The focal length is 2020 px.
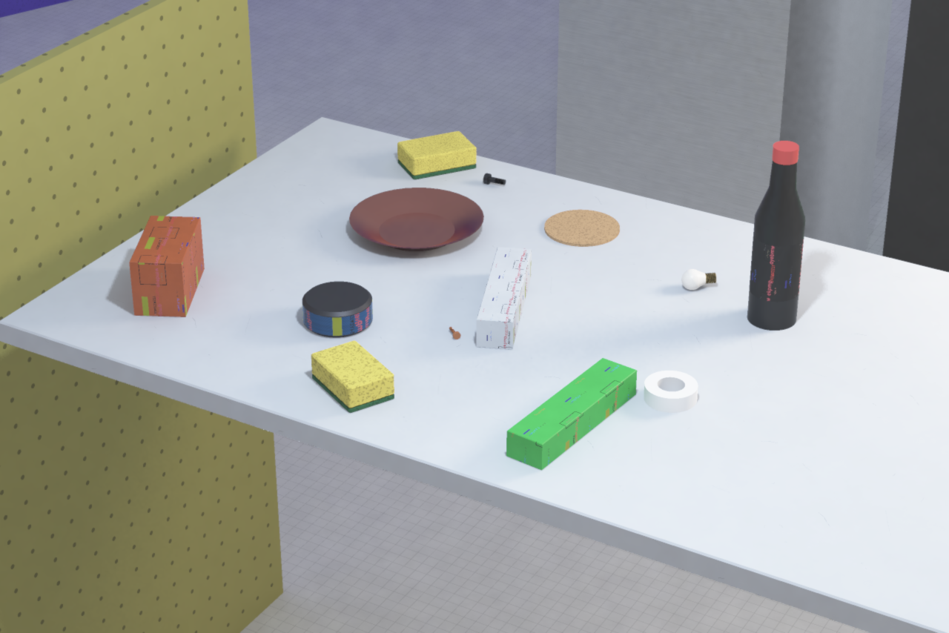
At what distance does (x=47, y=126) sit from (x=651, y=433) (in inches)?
37.12

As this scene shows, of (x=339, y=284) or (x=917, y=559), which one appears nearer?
(x=917, y=559)

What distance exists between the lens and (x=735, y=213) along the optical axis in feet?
13.160

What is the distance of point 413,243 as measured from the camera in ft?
8.605

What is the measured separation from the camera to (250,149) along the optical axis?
3077 mm

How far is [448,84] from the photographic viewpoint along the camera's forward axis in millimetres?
5453

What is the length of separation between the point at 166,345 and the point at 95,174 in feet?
1.476

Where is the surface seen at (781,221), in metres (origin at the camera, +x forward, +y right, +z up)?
(2.364, 0.360, 0.111)

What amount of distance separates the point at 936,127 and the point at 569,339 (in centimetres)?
195.1

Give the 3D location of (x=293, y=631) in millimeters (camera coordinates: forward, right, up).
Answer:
(3422, -308, -535)

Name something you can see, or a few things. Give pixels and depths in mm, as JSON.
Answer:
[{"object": "plate", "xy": [416, 218], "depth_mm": 2686}, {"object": "box", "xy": [167, 266], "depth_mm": 2429}]

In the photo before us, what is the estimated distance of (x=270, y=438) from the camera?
3345 mm

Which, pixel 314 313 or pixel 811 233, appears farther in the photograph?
pixel 811 233

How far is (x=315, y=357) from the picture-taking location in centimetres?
231.6

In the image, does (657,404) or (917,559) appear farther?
(657,404)

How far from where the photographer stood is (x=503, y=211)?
2.711m

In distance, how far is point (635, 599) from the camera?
349.7cm

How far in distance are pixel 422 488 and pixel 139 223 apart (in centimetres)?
109.0
